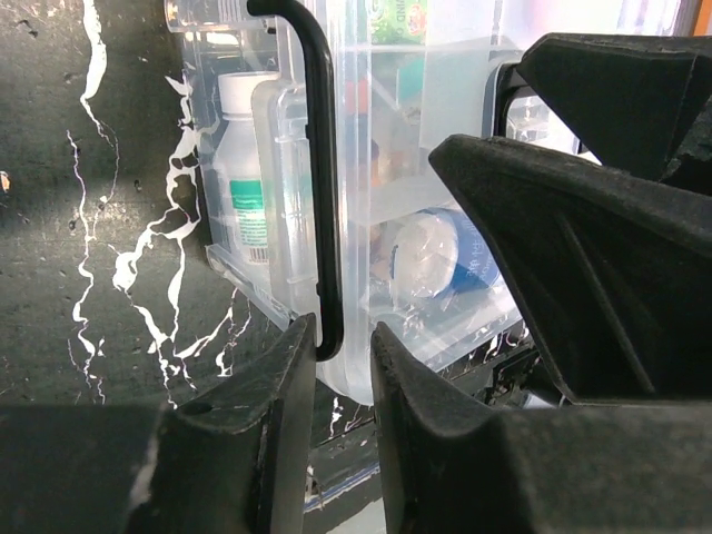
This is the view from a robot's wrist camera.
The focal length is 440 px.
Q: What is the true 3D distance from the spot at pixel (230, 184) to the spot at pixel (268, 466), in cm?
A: around 17.2 centimetres
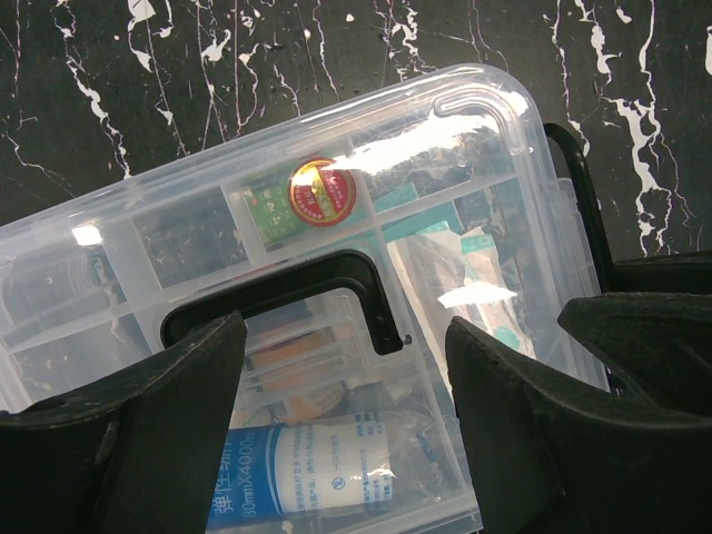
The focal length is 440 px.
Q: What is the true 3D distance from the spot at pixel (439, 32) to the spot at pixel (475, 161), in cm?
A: around 15.1 centimetres
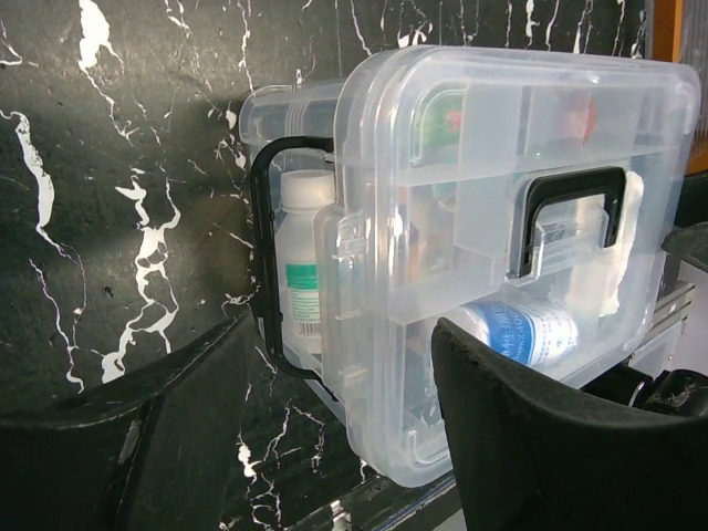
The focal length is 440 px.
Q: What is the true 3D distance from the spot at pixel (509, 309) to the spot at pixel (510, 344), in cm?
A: around 1.7 centimetres
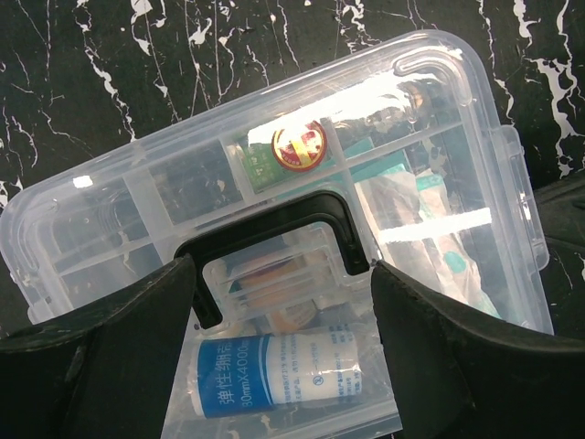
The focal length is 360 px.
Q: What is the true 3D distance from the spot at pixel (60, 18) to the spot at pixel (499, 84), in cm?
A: around 32.8 centimetres
